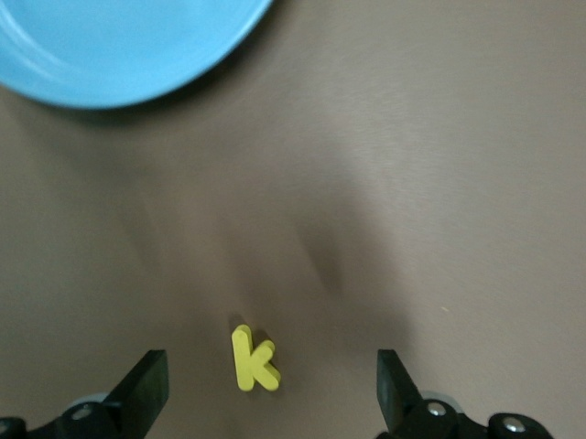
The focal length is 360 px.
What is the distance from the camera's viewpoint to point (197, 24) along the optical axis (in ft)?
0.55

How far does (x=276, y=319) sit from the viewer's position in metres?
0.19

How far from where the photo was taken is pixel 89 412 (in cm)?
10.2

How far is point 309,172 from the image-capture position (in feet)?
0.59

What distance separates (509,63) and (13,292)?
290 millimetres

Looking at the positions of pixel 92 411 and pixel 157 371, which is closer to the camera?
pixel 92 411

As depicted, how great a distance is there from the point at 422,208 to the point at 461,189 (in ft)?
0.07

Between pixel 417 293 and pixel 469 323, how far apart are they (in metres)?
0.03

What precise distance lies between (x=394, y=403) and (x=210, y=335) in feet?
0.35

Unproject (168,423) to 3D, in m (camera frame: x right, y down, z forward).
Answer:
(-0.073, 0.115, 0.201)

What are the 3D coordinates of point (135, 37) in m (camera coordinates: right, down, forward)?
(-0.078, -0.091, 0.172)

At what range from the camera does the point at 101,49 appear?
0.17 m

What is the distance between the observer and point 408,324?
181 millimetres

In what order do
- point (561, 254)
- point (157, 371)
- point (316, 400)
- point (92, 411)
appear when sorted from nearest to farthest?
point (92, 411), point (157, 371), point (561, 254), point (316, 400)

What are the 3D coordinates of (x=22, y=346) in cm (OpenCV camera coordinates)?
(-16.1, 7.2, 20.7)

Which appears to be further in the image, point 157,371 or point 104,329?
point 104,329

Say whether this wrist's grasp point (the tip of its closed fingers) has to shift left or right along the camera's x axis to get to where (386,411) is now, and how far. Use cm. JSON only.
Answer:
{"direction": "right", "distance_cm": 4.4}

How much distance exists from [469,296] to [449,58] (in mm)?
116

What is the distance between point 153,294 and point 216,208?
6.0cm

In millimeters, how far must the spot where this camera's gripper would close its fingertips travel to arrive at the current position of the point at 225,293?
45

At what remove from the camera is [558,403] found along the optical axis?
0.18 metres

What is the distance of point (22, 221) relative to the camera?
199mm

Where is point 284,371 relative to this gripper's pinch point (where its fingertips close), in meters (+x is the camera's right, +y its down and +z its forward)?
(0.004, 0.018, 0.026)

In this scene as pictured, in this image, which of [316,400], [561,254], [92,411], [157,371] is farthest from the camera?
[316,400]

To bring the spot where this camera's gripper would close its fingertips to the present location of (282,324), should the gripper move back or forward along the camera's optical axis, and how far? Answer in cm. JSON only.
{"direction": "forward", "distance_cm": 2.4}

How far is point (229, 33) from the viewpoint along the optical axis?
0.520 feet
